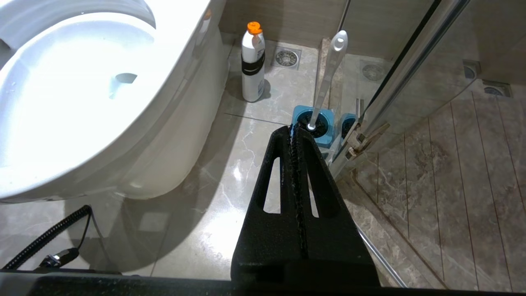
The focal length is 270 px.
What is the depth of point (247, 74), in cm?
74.5
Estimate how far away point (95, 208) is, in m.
0.70
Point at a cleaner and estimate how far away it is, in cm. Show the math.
Position in the image: (252, 62)
Edges: (241, 61), (264, 61)
Size in pixels = 264 - 241 = 23 px
True size ~ 6.2 cm
Depth = focal length * true size / size in pixels = 270 * 6.2 / 23 = 72.8 cm
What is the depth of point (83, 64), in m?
0.56
